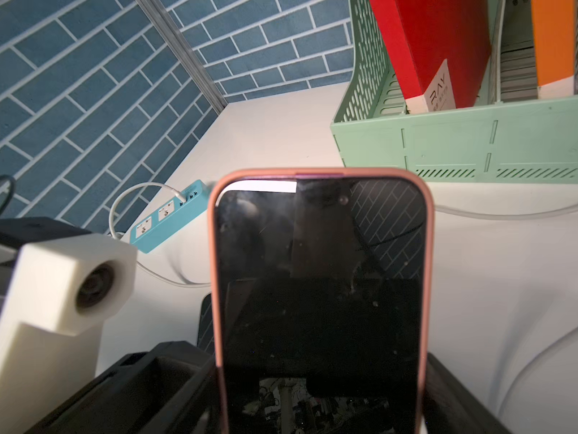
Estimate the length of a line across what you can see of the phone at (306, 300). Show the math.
Physical size ≈ 7.3 cm
Opposite edges: (212, 300), (428, 300)
Apparent size = 428 − 212 = 216 px
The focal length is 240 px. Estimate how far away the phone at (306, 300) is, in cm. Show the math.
Depth = focal length × physical size / apparent size = 240 × 7.3 / 216 = 8.1 cm
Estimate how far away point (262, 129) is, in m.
0.540
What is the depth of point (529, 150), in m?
0.228
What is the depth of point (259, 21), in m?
0.512
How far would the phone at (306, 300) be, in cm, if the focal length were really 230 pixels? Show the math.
Depth = focal length × physical size / apparent size = 230 × 7.3 / 216 = 7.8 cm
